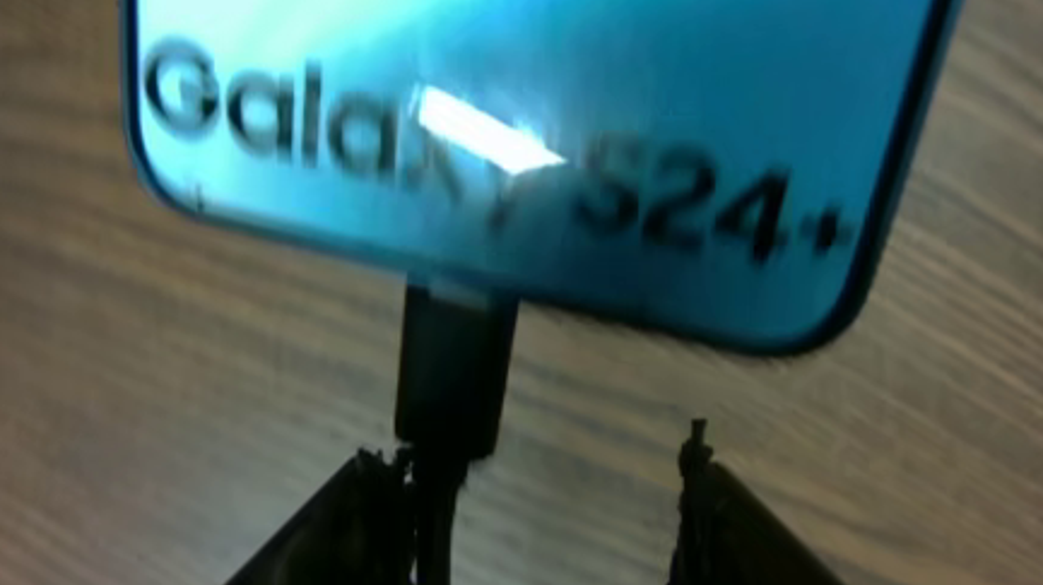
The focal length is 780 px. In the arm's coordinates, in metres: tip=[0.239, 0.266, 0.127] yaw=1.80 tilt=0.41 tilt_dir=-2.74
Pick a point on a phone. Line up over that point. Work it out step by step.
Phone: pixel (538, 15)
Where the gripper would land: (591, 319)
Error right in the image ≈ 0.000 m
Error up in the image ≈ 0.052 m
Image right, in the arm's axes = (cos(yaw), sin(yaw)) = (cos(1.80), sin(1.80)) = (-0.227, 0.974)
Image up, in the arm's axes = (-sin(yaw), cos(yaw)) = (-0.974, -0.227)
Move = error right × image right + error up × image up = 0.000 × (-0.227, 0.974) + 0.052 × (-0.974, -0.227) = (-0.051, -0.012) m
Target = tip + move = (0.239, 0.266) + (-0.051, -0.012) = (0.188, 0.254) m
Length of the move = √((-0.051)² + (-0.012)²) = 0.052 m
Lined up before moving (within 0.02 m)? 0.052 ≥ 0.02, so no
